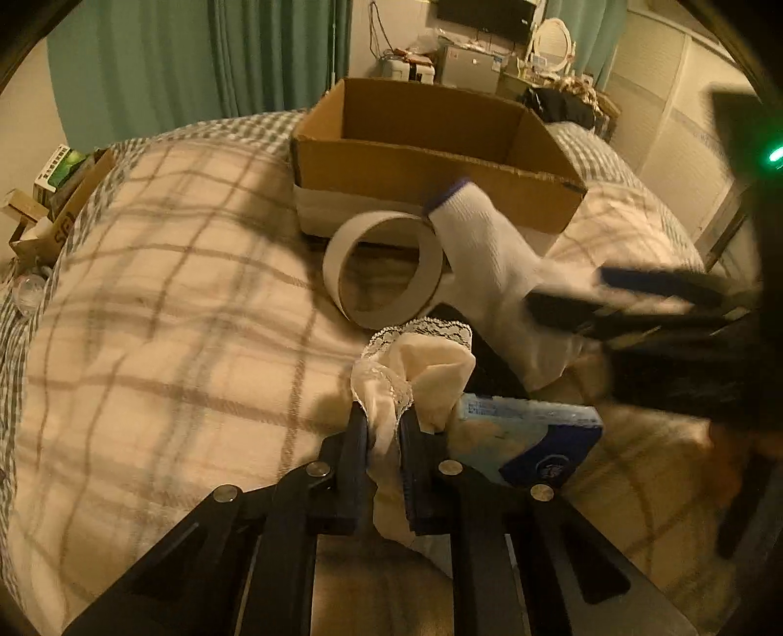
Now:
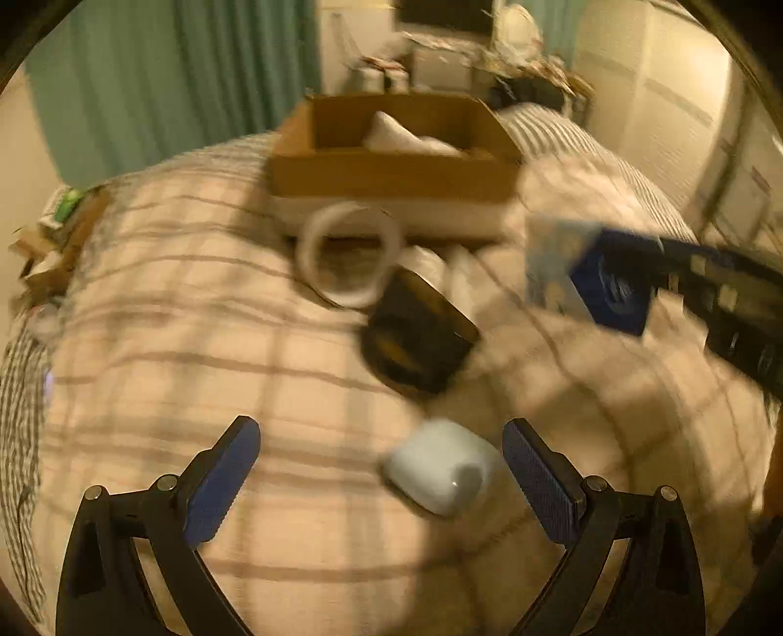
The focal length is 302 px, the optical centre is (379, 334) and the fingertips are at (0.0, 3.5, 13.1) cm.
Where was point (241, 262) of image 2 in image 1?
[252, 262]
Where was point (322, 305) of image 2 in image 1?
[342, 325]
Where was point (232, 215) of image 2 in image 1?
[244, 201]
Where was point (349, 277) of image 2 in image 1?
[371, 291]
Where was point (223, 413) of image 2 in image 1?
[223, 474]
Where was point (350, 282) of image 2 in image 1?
[373, 298]
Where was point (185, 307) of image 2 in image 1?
[179, 315]
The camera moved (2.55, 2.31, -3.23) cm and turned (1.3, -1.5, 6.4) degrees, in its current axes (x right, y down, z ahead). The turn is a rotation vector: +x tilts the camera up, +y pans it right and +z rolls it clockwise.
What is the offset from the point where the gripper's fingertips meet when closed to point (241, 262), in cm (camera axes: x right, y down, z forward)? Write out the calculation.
Same point in image 1: (252, 262)
Lens distortion: too large to triangulate
Estimated depth ≈ 21.4 cm
Right of the camera ≈ -10.8 cm
Down from the camera ≈ -5.7 cm
From the fingertips = (right, down, depth) − fingertips = (-10.8, -5.7, 21.4) − (0.0, 3.5, 13.1) = (-10.8, -9.2, 8.3) cm
Between the fingers? no
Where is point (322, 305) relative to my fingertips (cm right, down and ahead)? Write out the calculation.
Same point in image 1: (342, 325)
Lens distortion: small
With the camera's turn undone = (342, 325) rotated by (-1.3, 1.5, -6.4) degrees = (350, 336)
Parallax in y = 336 − 305 = 31 px
Pixels from centre = 336 − 334 = 2 px
Depth = (focal length × move down − pixels from centre × move ahead) / parallax = (302 × 2.31 − 2 × (-3.23)) / 31 = (697.62 − (-6.46)) / 31 = 704.08 / 31 = 22.7 cm
Right of the camera = (x − centre x) × depth / focal length = (322 − 379) × 22.7 / 302 = -4.3 cm
Down from the camera = (y − centre y) × depth / focal length = (305 − 334) × 22.7 / 302 = -2.2 cm
From the fingertips = (right, down, depth) − fingertips = (-4.3, -2.2, 22.7) − (0.0, 3.5, 13.1) = (-4.3, -5.7, 9.6) cm
Between the fingers? no
